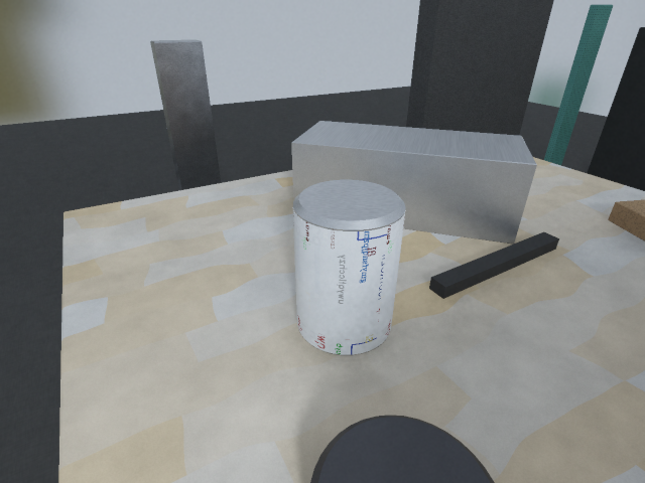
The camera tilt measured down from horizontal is 30 degrees.
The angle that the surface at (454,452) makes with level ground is 0 degrees.
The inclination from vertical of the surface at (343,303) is 0 degrees.
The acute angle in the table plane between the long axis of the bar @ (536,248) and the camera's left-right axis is 31 degrees.
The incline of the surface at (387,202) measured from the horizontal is 0 degrees.
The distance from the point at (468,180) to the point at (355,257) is 9 in.
